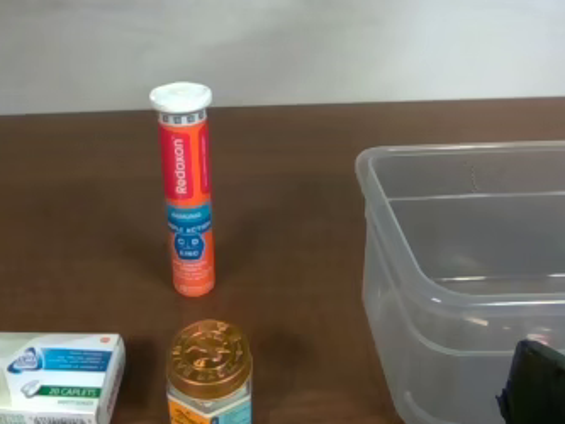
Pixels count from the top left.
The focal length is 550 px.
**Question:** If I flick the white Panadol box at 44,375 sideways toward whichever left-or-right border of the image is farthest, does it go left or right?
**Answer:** right

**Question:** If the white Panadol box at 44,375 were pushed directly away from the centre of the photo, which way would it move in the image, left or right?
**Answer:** left

